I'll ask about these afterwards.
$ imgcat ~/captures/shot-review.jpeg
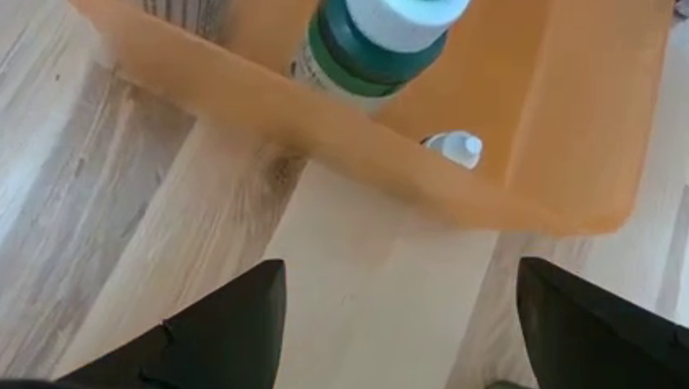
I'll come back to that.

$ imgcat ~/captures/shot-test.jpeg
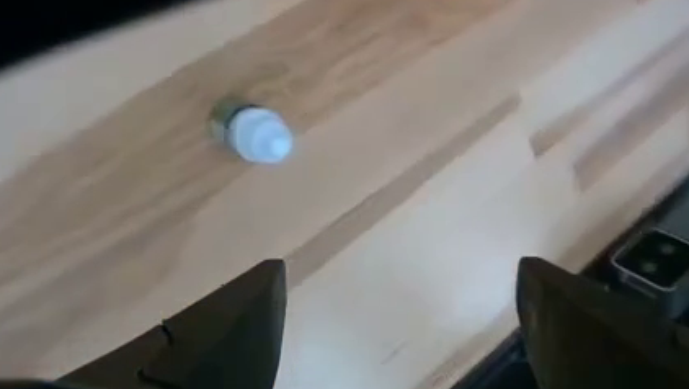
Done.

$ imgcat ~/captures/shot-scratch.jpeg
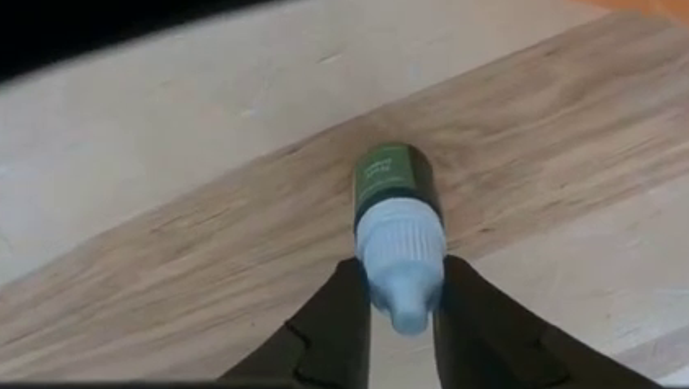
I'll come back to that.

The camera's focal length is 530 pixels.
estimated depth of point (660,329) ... 15 cm
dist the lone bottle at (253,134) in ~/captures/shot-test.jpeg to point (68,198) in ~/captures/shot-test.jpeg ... 7 cm
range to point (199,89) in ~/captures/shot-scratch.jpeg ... 13 cm
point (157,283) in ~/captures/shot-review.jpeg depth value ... 18 cm
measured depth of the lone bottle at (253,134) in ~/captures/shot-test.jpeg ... 17 cm
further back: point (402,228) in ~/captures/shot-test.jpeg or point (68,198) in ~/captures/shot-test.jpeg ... Point (402,228) in ~/captures/shot-test.jpeg
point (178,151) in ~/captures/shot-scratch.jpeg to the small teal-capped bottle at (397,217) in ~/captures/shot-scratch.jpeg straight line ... 6 cm
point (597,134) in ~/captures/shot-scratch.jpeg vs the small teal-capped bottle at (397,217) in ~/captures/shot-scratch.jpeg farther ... Point (597,134) in ~/captures/shot-scratch.jpeg
